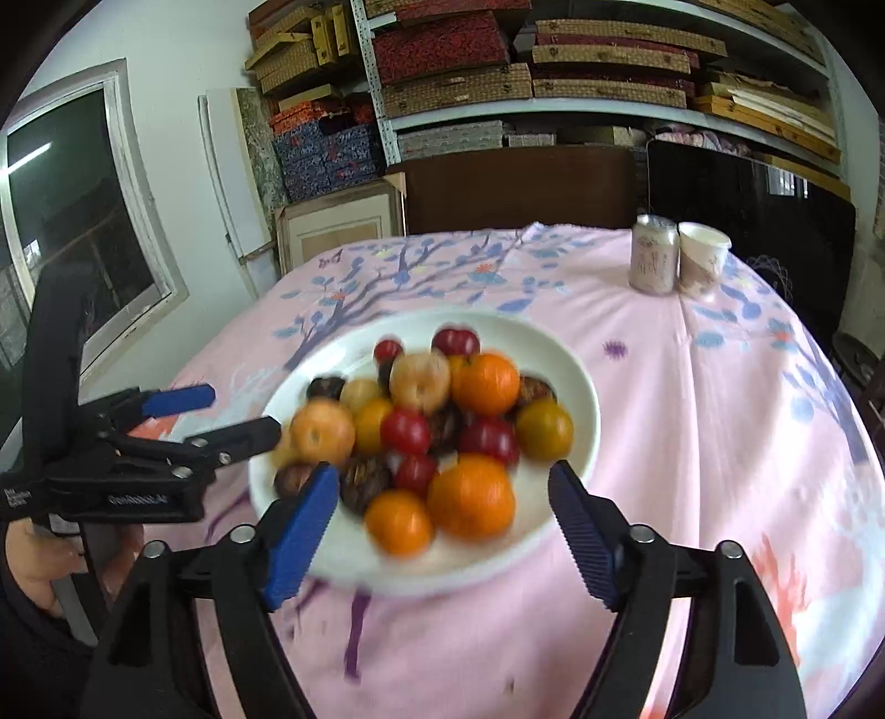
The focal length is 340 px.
Is the orange at column 471, row 500 more than 2 cm in width? Yes or no?

Yes.

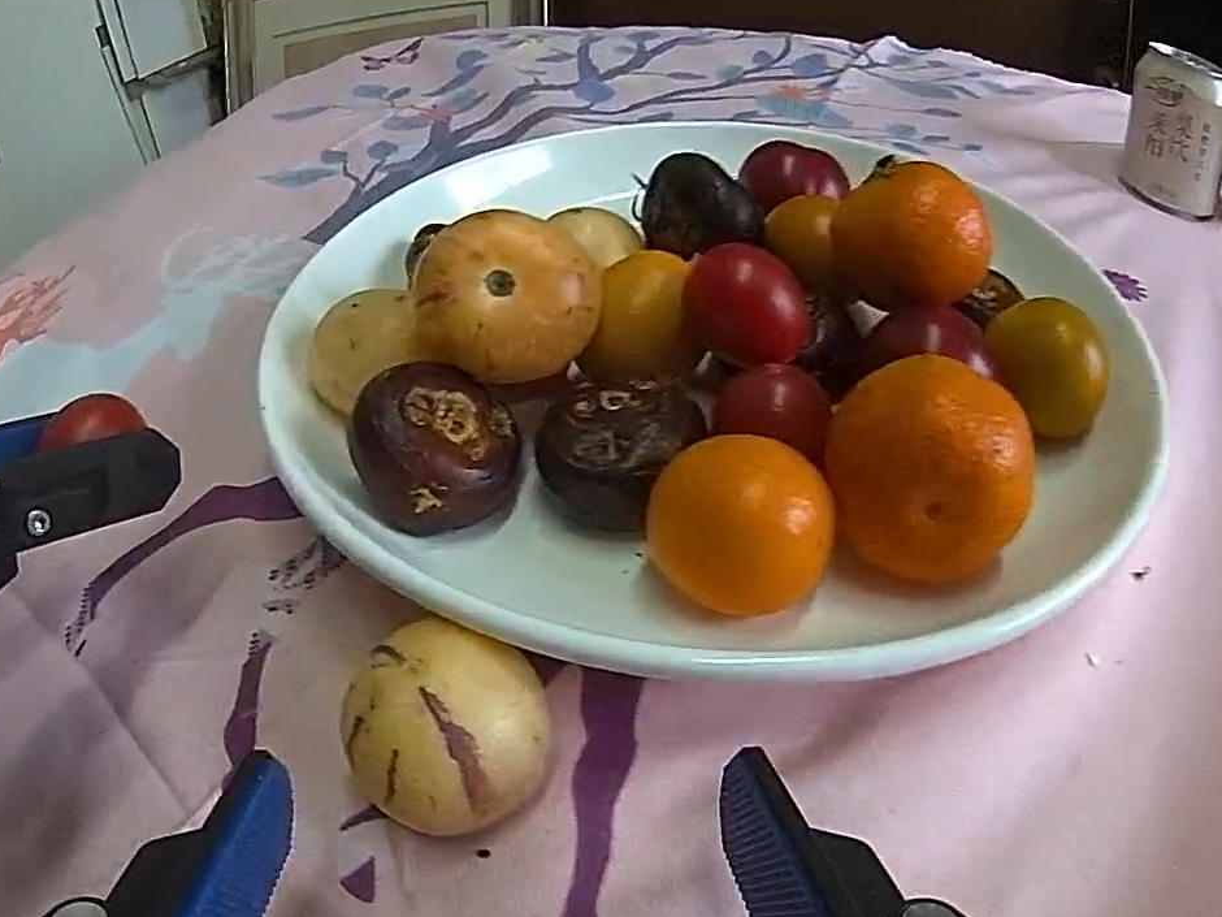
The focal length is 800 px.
Is the dark purple fruit at column 428, row 438 more than 8.5 cm in width? Yes or no?

No.

